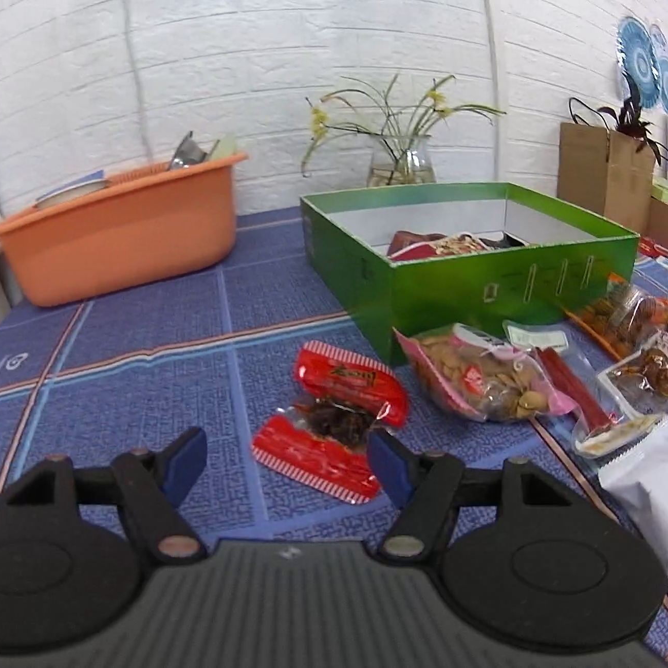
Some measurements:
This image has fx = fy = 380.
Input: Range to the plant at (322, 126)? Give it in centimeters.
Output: 49.6
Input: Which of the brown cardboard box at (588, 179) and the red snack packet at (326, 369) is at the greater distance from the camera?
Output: brown cardboard box
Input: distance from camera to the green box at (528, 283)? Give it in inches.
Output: 8.9
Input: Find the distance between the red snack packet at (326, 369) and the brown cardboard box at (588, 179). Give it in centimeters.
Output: 84.0
